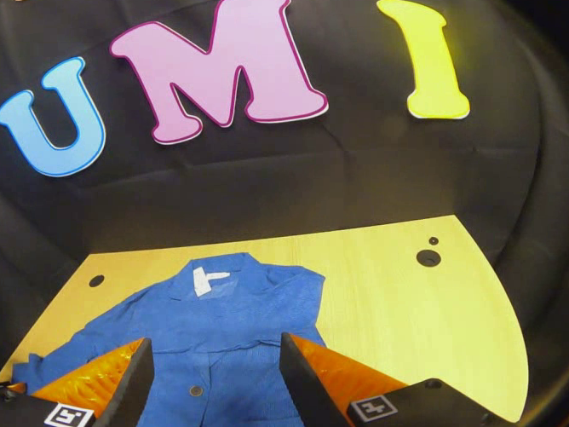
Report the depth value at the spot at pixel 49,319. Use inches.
19.0

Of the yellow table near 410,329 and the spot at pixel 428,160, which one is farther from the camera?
spot at pixel 428,160

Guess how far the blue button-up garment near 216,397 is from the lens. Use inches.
12.4

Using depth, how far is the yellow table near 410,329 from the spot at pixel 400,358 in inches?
2.6

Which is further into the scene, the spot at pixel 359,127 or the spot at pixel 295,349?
spot at pixel 359,127

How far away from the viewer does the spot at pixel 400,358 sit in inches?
14.1

